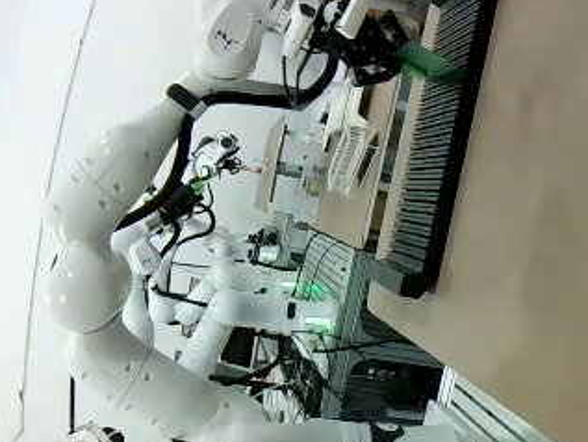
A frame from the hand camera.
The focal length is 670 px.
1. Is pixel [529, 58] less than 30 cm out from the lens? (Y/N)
N
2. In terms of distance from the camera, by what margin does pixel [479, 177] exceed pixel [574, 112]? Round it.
That's about 21 cm.
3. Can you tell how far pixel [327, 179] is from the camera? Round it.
It's 274 cm away.
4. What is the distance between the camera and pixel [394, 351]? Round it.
Maybe 216 cm.
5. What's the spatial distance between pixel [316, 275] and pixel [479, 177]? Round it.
181 cm
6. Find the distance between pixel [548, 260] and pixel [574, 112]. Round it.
Roughly 15 cm in a straight line.
